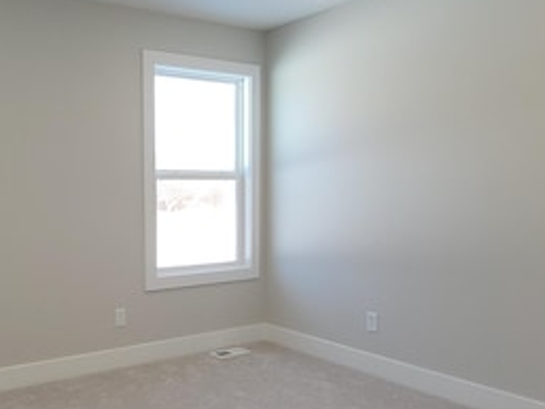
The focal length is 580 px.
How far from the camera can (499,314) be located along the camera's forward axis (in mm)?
3338

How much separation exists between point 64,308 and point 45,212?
2.06 feet

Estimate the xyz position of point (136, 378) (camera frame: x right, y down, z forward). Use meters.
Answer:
(-0.87, 1.10, 3.53)

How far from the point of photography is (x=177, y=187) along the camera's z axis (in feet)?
13.8

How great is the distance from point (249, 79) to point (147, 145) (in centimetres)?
103

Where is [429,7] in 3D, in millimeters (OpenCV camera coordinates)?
(829, -1099, 3560)

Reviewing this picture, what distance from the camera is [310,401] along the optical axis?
3.33 meters

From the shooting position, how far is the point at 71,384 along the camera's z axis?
11.0 feet

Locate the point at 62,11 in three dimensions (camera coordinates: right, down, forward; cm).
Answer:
(-130, -120, 343)

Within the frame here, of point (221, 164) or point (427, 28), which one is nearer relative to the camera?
point (427, 28)

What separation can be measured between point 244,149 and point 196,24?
3.23ft

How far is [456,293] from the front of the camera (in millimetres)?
3513

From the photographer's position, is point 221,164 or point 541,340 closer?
point 541,340

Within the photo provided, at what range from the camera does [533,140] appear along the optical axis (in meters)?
3.18

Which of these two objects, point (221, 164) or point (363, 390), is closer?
point (363, 390)

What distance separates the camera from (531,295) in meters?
3.22

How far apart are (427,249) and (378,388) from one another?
2.88 ft

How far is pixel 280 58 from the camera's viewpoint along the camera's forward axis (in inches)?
175

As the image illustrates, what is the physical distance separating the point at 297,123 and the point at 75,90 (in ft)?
5.32

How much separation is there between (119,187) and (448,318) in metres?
2.14

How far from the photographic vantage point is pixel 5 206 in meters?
3.20
